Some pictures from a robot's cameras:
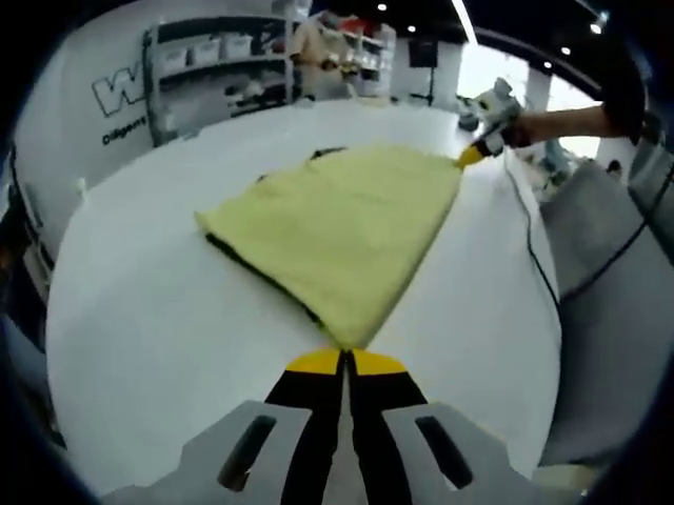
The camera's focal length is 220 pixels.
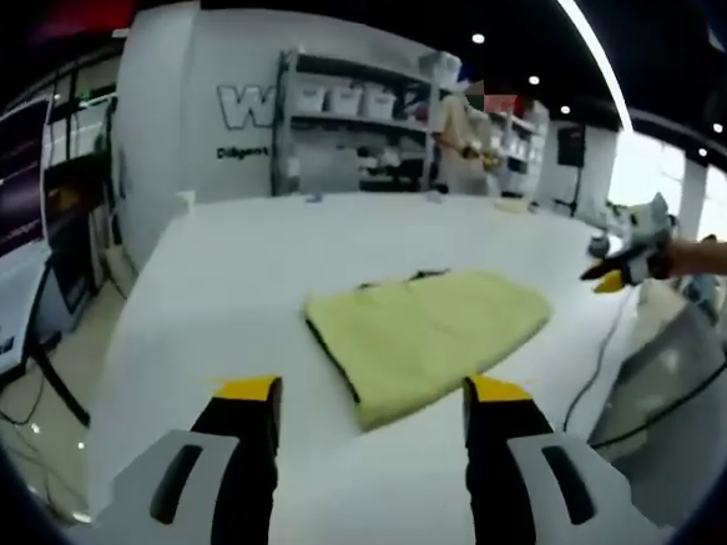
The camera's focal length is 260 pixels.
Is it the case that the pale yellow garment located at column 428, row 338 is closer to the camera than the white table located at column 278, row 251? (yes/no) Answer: Yes.
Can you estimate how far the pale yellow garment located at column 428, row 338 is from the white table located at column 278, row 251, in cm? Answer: 37.5 cm.
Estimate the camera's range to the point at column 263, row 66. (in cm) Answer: 194.2 cm.
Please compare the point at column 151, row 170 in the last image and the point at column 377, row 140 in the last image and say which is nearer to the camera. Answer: The point at column 151, row 170 in the last image.
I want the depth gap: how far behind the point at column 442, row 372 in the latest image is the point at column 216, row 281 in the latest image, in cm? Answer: 14.1 cm.
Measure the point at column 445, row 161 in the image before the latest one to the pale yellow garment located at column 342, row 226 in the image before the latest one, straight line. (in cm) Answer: 29.7 cm.
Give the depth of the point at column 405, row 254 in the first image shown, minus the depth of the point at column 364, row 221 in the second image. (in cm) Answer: -62.1 cm.
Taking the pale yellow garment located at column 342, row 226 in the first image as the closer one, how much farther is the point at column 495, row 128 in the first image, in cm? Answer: 6.3 cm.
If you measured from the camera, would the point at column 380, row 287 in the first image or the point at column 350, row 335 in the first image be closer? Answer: The point at column 350, row 335 in the first image.
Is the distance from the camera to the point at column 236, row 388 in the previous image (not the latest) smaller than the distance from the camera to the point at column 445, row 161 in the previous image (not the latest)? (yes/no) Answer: Yes.
